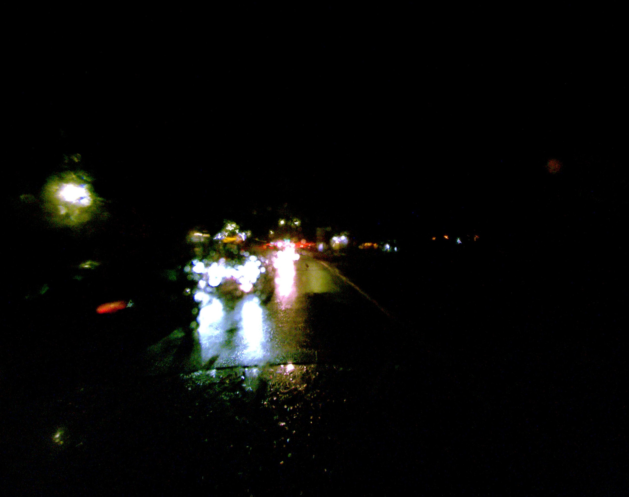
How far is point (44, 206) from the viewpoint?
977cm

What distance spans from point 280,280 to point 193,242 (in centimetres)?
1476

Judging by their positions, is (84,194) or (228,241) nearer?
(84,194)

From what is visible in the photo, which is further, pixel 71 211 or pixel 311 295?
pixel 71 211

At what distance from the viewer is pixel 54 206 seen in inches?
400

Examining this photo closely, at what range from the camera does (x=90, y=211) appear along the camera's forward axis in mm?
11842

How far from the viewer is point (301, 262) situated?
1011 inches

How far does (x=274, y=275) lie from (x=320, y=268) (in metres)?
4.95

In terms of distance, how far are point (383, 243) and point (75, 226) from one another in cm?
6113

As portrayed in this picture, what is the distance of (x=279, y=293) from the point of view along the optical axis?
337 inches

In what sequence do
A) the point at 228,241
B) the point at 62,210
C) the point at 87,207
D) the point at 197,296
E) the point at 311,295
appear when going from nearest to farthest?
the point at 197,296
the point at 311,295
the point at 62,210
the point at 87,207
the point at 228,241

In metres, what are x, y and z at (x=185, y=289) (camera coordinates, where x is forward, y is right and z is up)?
(4.33, -2.56, -0.75)

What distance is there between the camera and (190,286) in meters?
4.50

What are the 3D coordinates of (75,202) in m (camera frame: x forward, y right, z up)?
(11.07, -12.06, 2.40)

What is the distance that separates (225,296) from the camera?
8.60 meters

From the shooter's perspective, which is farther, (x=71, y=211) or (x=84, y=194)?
(x=84, y=194)

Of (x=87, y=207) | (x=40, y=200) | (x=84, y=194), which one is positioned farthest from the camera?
(x=84, y=194)

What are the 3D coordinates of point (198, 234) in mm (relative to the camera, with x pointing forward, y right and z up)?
(21886, -11638, 1633)

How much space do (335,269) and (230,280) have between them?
8.07m

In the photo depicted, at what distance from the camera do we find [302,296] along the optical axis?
8.03 m

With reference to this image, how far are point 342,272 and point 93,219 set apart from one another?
46.3 feet

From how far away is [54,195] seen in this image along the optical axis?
399 inches

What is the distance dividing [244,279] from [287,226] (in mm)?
71417
